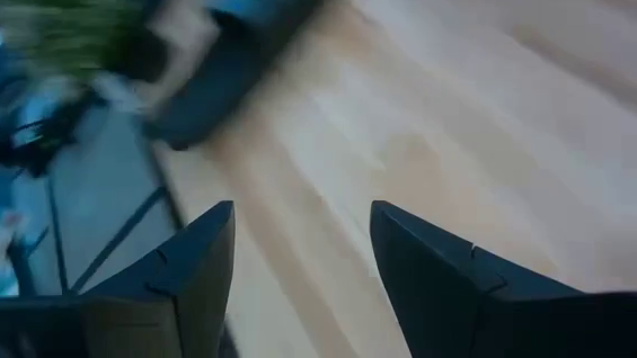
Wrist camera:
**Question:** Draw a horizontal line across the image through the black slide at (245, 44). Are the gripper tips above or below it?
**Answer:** The gripper tips appear below the black slide at (245, 44) in the image.

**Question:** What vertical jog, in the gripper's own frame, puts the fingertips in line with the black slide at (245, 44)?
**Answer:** It's 32 mm up.

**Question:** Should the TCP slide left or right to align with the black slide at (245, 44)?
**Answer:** I'd say left.

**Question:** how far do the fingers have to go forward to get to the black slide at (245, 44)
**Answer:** Still 291 mm.

